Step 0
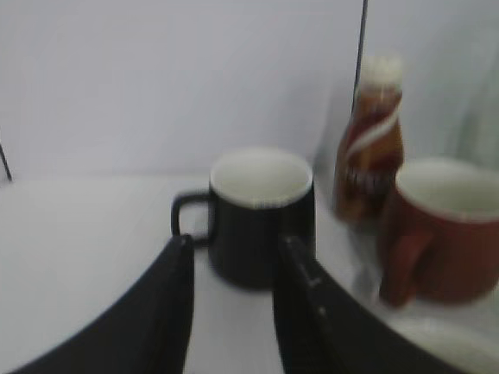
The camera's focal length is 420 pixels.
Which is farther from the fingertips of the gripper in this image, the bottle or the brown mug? bottle
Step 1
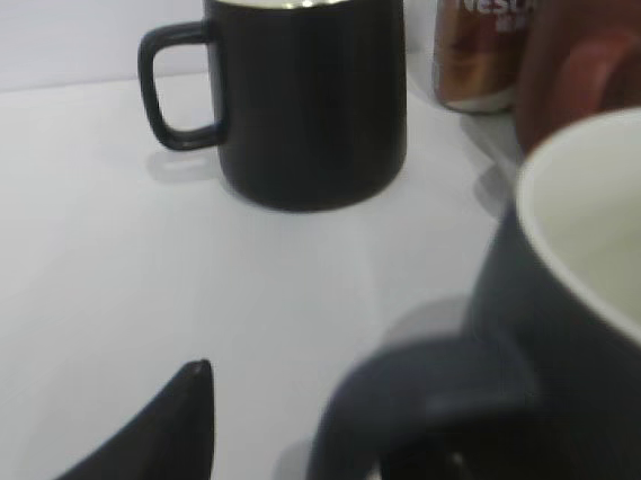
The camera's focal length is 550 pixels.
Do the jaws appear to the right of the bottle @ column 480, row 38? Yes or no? no
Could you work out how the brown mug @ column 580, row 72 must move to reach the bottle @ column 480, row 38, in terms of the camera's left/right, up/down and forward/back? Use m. left: 0.000 / up: 0.047 / forward: 0.092
